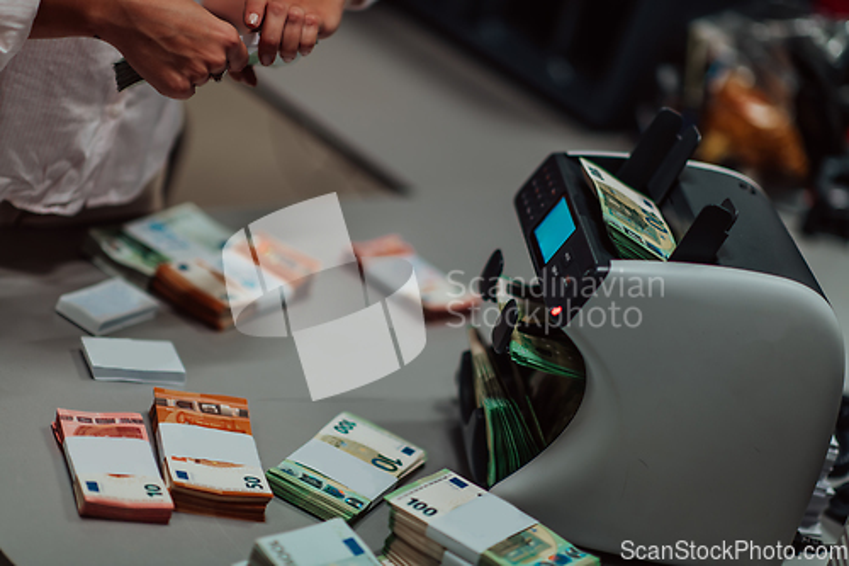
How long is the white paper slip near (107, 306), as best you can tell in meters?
0.090 m.
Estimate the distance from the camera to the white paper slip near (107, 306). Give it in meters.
1.121 m.
